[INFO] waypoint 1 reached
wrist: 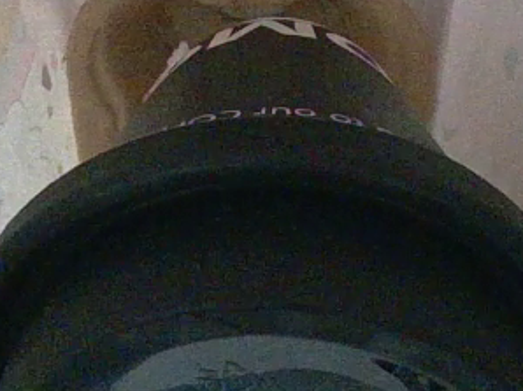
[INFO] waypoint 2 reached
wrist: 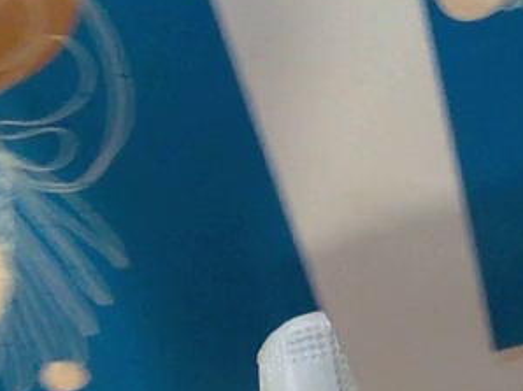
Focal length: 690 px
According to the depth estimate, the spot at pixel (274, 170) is 19 inches from the camera.
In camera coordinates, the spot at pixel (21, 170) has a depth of 19 inches.
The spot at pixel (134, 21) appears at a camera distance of 17 inches.
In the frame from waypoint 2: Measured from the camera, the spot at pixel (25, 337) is 22 inches away.
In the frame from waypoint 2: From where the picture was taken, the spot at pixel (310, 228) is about 20 inches away.
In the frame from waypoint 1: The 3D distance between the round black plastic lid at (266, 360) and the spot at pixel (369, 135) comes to 1 inch.
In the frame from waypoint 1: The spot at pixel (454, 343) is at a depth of 3 inches.
